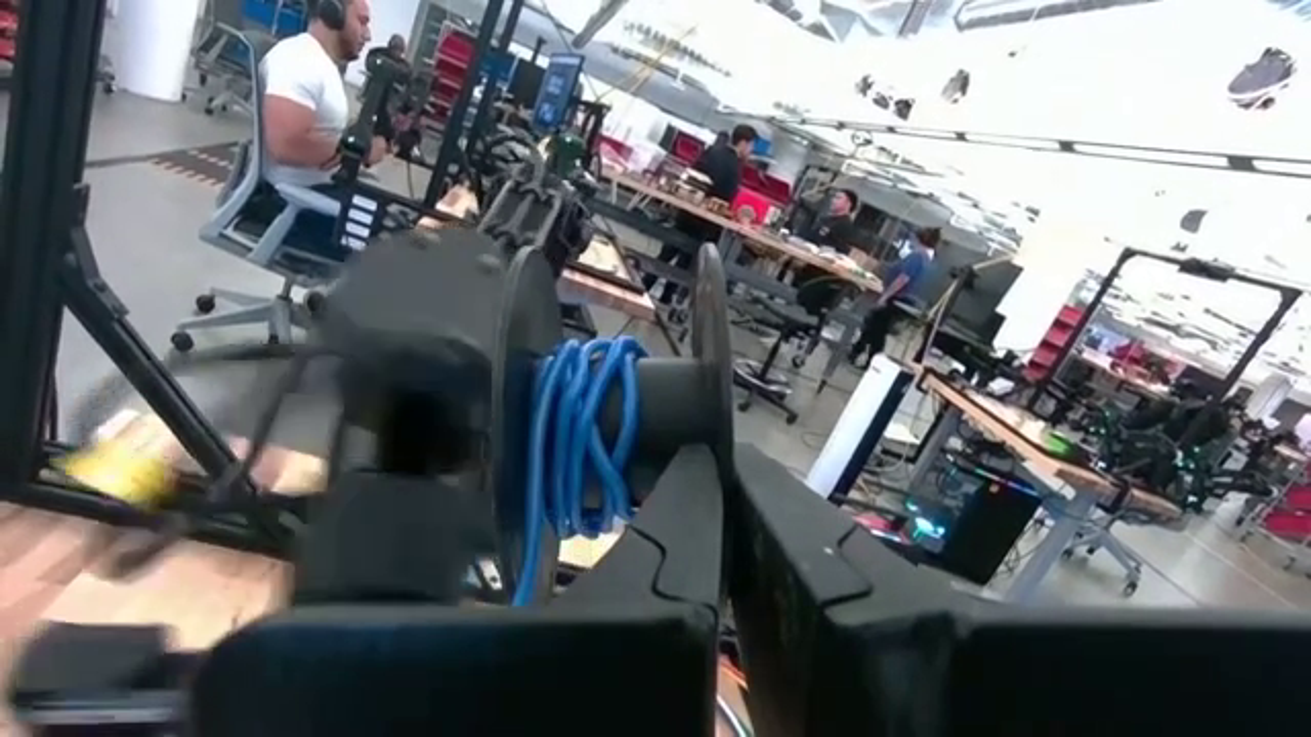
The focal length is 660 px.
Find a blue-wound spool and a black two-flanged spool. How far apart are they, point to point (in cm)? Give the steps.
Blue-wound spool: at (570, 459), depth ≈ 11.7 cm
Black two-flanged spool: at (685, 385), depth ≈ 11.9 cm
Difference across the image ≈ 2.4 cm
Depth difference = 11.9 - 11.7 = 0.2 cm
Distance = √(difference across the image² + depth difference²) = √(2.4² + 0.2²) = 2.4 cm
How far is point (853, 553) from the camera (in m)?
0.067
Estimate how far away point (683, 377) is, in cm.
12.0
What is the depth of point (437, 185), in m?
2.234
